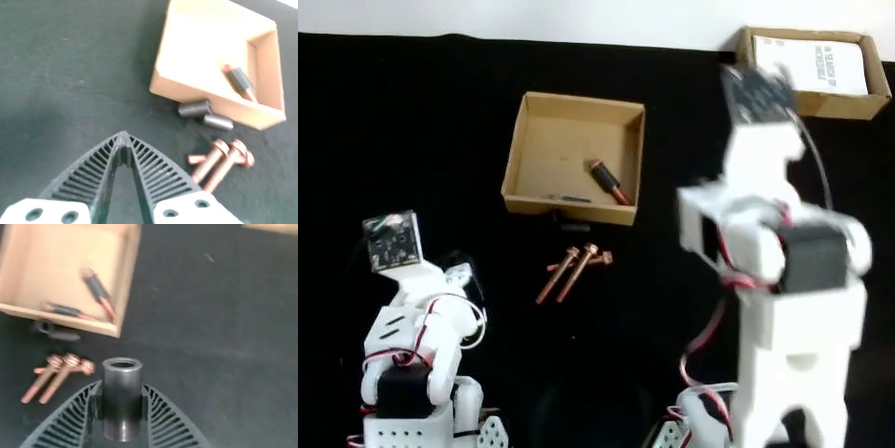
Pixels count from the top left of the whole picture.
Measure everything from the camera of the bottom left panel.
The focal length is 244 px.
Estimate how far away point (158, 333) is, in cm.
32.8
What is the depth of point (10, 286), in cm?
32.7
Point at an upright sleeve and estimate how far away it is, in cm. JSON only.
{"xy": [122, 373], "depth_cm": 11.5}
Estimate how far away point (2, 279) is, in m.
0.311
